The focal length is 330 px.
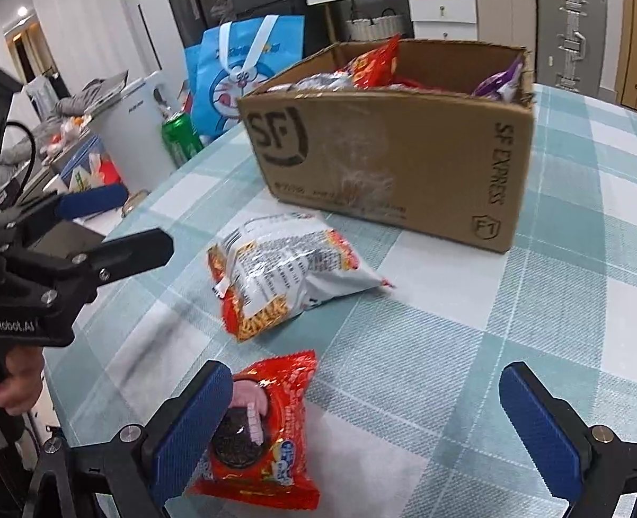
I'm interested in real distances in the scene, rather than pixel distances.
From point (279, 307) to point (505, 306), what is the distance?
135 millimetres

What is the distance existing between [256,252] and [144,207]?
0.964 feet

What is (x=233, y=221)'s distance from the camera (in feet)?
0.989

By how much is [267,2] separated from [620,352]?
8.064 ft

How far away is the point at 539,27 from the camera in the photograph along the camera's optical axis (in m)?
1.025

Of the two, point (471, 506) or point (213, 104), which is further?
point (213, 104)

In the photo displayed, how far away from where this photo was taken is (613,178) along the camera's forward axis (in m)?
0.221

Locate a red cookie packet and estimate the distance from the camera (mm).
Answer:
(266, 438), 132 mm

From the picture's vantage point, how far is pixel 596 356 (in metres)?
0.131

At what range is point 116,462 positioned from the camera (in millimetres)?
55

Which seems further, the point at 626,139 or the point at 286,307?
the point at 626,139

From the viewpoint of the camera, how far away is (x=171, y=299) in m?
0.253

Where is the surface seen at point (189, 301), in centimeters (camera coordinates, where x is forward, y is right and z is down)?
(24.5, -10.4, 3.3)

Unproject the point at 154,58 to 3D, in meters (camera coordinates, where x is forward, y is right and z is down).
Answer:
(2.692, -1.846, -2.136)

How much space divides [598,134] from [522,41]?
145.1 cm

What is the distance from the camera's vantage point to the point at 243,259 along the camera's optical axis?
0.593ft

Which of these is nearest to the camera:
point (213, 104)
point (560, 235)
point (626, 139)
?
point (560, 235)

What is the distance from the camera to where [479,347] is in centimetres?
16.1
